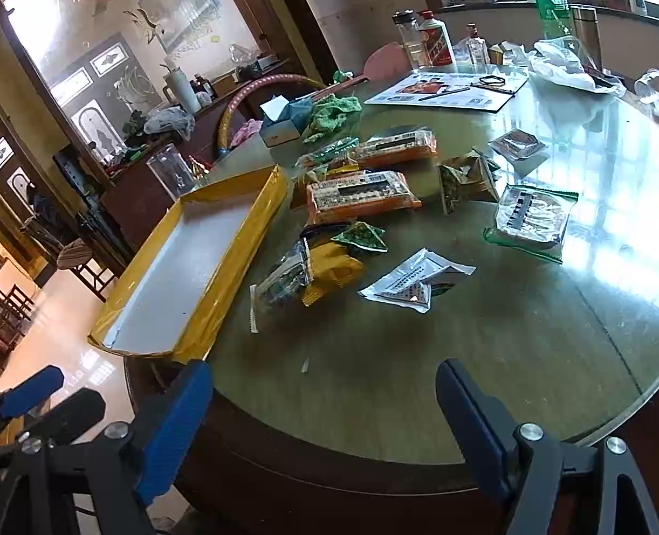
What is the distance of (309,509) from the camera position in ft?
0.67

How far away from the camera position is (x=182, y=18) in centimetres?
125.1

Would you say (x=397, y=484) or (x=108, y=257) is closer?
(x=397, y=484)

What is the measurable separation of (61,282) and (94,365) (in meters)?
2.33

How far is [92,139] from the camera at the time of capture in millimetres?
1184

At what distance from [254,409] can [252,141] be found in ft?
2.18

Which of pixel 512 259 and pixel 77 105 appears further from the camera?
pixel 77 105

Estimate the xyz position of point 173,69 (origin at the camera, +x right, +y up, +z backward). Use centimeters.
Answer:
(-73.7, 95.6, -125.1)

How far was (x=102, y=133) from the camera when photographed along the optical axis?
1.22 m

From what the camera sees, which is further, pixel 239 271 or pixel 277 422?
pixel 239 271

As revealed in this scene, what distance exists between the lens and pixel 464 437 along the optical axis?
0.08 meters

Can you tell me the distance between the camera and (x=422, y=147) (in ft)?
1.35

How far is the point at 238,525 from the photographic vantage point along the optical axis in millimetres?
213

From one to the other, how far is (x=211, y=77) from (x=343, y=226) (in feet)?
5.24

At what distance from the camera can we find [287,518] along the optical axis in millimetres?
205

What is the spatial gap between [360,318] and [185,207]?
40.3 centimetres

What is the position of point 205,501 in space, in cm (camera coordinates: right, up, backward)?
(-11.4, -21.7, -23.6)

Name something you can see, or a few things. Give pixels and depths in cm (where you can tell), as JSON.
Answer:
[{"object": "olive pouch", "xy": [466, 183], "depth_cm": 30.3}, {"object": "green-edged clear packet", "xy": [534, 216]}, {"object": "round table", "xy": [434, 380]}, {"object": "silver packet", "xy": [415, 280], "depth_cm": 27.0}]
